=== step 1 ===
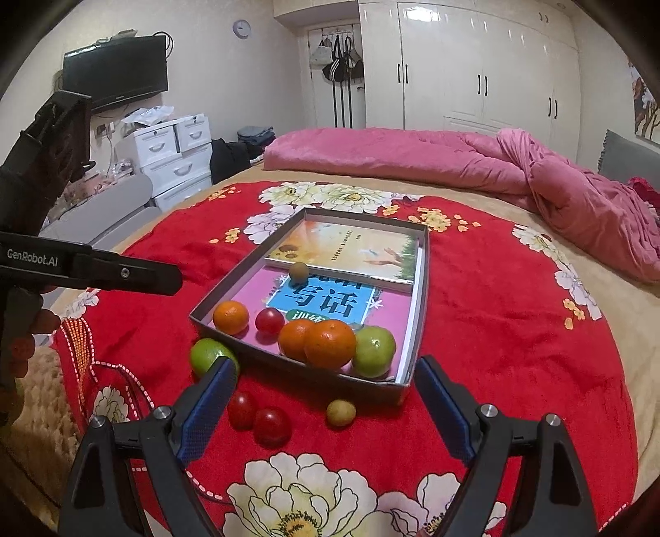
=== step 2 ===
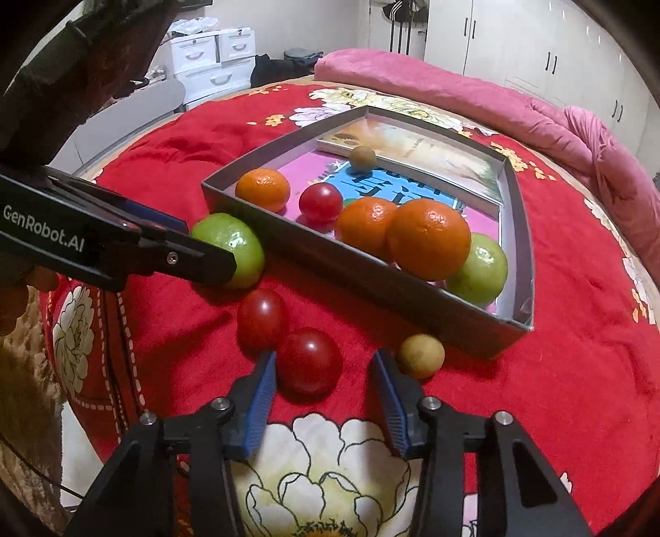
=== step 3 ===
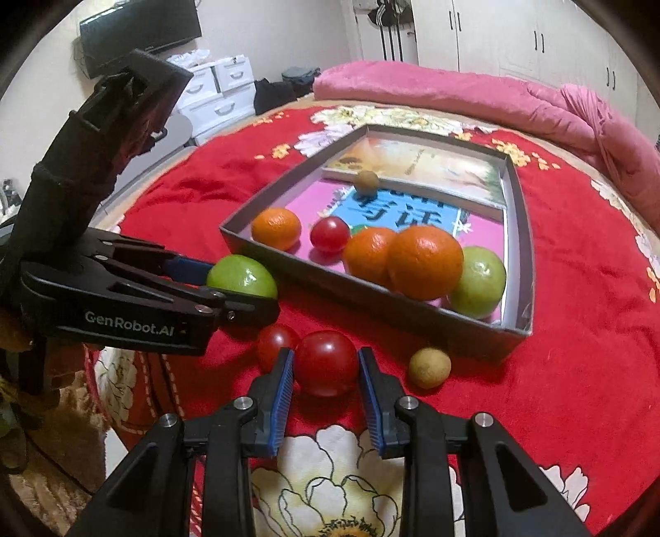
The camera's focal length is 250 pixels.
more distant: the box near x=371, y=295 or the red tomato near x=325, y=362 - The box.
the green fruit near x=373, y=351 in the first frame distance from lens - 0.19 metres.
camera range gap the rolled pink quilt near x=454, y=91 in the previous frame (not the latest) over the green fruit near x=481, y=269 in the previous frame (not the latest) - 0.35 metres.
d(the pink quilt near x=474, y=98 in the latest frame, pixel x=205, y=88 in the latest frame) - 1.31 metres.
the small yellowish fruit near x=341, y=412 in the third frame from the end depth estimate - 0.18 metres.
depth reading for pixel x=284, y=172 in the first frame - 0.80 metres.
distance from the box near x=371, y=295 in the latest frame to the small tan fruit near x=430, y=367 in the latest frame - 0.05 metres.
